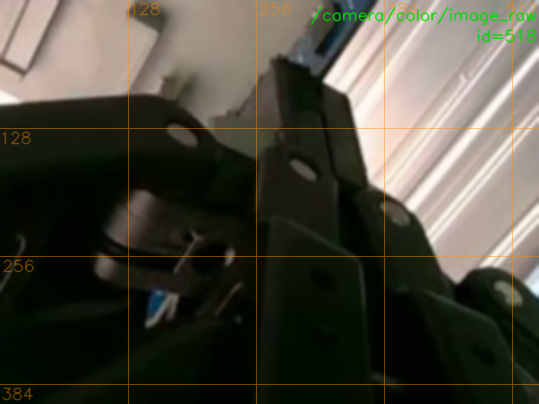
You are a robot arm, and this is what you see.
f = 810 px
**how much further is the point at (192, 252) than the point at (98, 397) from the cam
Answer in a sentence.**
That's about 4 centimeters.

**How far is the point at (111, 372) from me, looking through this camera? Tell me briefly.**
Maybe 8 centimeters.

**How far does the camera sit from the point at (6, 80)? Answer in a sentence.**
It's about 39 centimeters away.

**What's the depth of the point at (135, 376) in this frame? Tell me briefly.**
Roughly 8 centimeters from the viewpoint.

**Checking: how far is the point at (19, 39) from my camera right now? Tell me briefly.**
Somewhere near 37 centimeters.

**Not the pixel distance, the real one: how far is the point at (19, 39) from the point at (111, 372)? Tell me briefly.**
About 33 centimeters.

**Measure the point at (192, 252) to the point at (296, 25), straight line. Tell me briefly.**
Somewhere around 28 centimeters.

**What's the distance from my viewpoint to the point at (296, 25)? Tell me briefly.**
Approximately 38 centimeters.

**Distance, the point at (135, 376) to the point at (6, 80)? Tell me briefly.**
About 35 centimeters.

